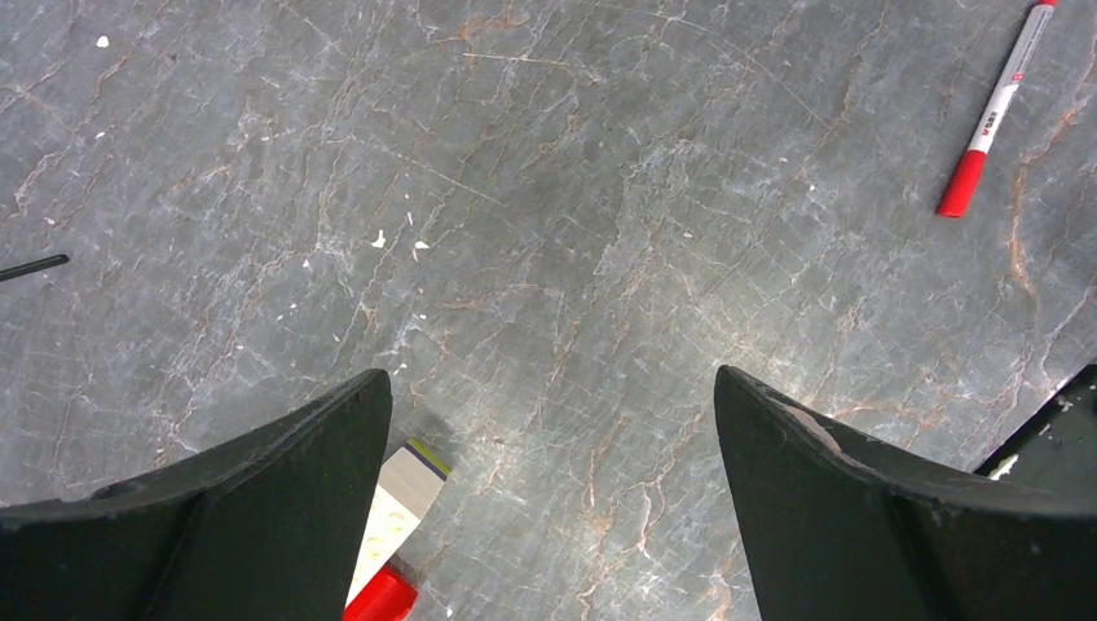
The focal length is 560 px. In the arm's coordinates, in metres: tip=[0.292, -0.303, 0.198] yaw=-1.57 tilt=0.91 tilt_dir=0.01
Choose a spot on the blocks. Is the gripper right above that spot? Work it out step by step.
Blocks: at (404, 497)
Where the gripper would land: (557, 353)
Gap right in the image: about -0.073 m
Gap up in the image: about -0.066 m
Image right, in the arm's axes = (cos(yaw), sin(yaw)) = (cos(-1.57), sin(-1.57)) = (0.001, -1.000)
Image up, in the arm's axes = (-sin(yaw), cos(yaw)) = (1.000, 0.001)
Move = gap right * image right + gap up * image up = -0.073 * (0.001, -1.000) + (-0.066) * (1.000, 0.001) = (-0.066, 0.073) m
New position = tip + move = (0.292, -0.303) + (-0.066, 0.073) = (0.226, -0.230) m
Distance to move = sqrt((-0.066)^2 + 0.073^2) = 0.098 m
Lined up (within 0.02 m)? 0.098 >= 0.02, so no
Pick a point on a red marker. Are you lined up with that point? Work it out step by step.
Red marker: at (994, 109)
Where the gripper would land: (557, 353)
Gap right in the image: about 0.259 m
Gap up in the image: about 0.140 m
Image right, in the arm's axes = (cos(yaw), sin(yaw)) = (cos(-1.57), sin(-1.57)) = (0.001, -1.000)
Image up, in the arm's axes = (-sin(yaw), cos(yaw)) = (1.000, 0.001)
Move = gap right * image right + gap up * image up = 0.259 * (0.001, -1.000) + 0.140 * (1.000, 0.001) = (0.140, -0.259) m
New position = tip + move = (0.292, -0.303) + (0.140, -0.259) = (0.432, -0.562) m
Distance to move = sqrt(0.140^2 + (-0.259)^2) = 0.294 m
Lined up (within 0.02 m)? 0.294 >= 0.02, so no
